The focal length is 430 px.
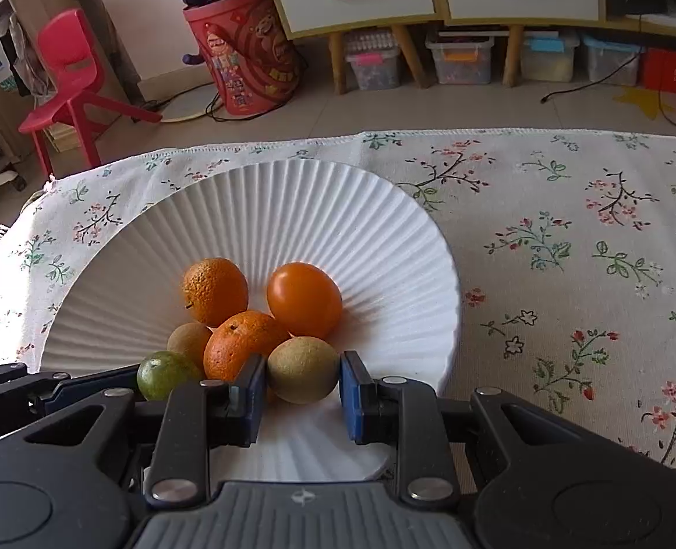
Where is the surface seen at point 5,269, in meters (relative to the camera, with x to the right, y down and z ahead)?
(-0.306, -0.002, 0.316)

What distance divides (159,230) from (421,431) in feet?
0.724

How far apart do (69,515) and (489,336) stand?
18.8 centimetres

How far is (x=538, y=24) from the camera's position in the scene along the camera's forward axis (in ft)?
2.610

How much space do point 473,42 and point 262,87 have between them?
1.892 feet

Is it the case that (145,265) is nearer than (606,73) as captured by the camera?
Yes

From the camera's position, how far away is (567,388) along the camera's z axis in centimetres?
17.0

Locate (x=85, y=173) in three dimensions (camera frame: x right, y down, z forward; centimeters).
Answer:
(-25.5, -10.2, 37.9)

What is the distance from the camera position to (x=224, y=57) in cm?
103.6

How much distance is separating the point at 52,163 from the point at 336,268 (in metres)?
1.630

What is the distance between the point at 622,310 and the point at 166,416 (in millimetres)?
210

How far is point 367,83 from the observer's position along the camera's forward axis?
3.530 feet

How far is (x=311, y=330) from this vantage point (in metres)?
0.195

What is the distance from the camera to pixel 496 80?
986 mm

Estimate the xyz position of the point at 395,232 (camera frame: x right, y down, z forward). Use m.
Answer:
(0.027, -0.020, 0.205)

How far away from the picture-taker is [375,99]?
1.053m

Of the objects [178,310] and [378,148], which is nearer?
[178,310]

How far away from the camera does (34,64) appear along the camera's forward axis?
1.112 m

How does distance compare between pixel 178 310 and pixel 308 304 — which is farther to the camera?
pixel 178 310

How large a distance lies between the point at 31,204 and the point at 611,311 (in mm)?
518

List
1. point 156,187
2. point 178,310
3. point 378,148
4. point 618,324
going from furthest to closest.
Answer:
point 156,187 > point 378,148 > point 178,310 > point 618,324

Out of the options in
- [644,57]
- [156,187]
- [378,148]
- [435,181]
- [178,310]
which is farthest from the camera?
[644,57]

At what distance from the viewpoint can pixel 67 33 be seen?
1001 mm
